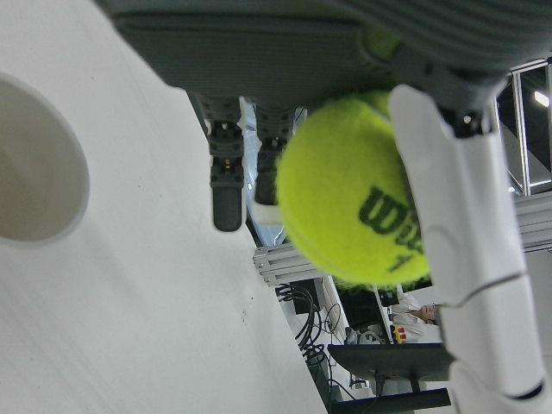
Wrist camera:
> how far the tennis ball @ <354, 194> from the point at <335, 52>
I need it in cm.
3.2 centimeters
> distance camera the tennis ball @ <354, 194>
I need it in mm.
94 millimeters
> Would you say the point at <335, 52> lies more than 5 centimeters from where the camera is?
yes
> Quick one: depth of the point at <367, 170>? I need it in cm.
9.3 centimeters
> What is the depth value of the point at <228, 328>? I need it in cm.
53.7 centimeters
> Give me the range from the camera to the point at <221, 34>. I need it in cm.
7.8 centimeters
